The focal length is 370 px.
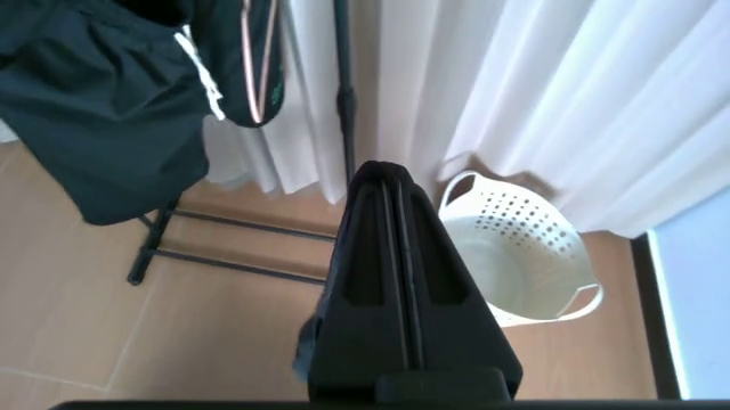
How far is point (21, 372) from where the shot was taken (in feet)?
3.62

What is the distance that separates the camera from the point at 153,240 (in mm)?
1287

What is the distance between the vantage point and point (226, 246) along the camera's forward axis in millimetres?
1300

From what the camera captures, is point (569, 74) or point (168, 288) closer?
point (569, 74)

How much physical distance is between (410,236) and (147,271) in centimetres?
139.5

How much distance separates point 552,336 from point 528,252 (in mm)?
280

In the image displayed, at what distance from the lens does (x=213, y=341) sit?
3.804 feet

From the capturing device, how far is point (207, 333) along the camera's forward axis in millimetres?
1170

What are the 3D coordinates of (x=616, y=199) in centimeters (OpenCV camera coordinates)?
(78.0, -1.8, 112.3)

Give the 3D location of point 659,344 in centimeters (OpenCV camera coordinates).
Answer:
(92.5, 43.0, 113.5)

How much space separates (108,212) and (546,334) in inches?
48.84

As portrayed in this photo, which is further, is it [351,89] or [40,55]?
[351,89]

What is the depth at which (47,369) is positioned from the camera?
1.11m

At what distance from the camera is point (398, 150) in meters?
1.14

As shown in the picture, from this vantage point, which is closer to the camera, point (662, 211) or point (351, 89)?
point (351, 89)

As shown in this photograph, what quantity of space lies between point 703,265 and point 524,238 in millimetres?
475

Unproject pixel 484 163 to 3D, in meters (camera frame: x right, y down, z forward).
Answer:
(0.367, -0.127, 1.108)

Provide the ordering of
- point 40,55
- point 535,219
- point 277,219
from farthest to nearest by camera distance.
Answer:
point 277,219, point 535,219, point 40,55

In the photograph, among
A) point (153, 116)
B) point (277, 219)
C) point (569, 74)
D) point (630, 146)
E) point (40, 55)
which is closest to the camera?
point (40, 55)

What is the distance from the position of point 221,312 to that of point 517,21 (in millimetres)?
1138

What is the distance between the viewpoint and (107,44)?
43.9 cm

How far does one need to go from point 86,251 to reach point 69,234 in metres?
0.10

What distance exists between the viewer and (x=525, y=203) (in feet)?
3.63
